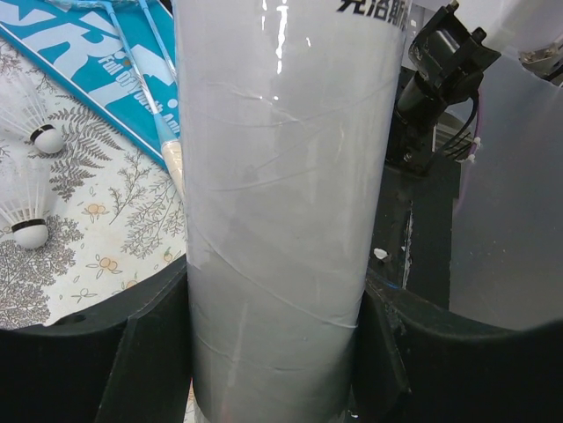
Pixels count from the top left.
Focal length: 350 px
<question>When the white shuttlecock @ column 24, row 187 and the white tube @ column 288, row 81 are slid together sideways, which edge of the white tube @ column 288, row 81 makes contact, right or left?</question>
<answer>left</answer>
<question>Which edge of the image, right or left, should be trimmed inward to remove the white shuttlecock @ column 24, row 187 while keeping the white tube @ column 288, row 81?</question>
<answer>left</answer>
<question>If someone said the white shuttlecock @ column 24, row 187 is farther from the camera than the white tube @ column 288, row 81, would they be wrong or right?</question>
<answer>right</answer>
